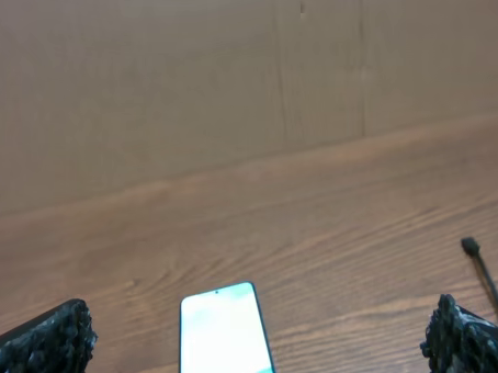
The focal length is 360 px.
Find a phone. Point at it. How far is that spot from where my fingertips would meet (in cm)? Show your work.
Where the fingertips would meet: at (262, 319), depth ≈ 9.5 cm
Phone: at (225, 351), depth ≈ 29.5 cm
Ahead = object depth − fingertip depth = 29.5 − 9.5 = 20.0 cm
Right of the fingertips ≈ -3.3 cm
Down from the fingertips ≈ 9.7 cm
Straight-line distance = √(ahead² + right² + down²) = √(20.0² + (-3.3)² + 9.7²) = 22.5 cm
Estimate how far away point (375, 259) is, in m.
0.377
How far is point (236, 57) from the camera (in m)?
0.564
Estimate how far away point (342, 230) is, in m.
0.427
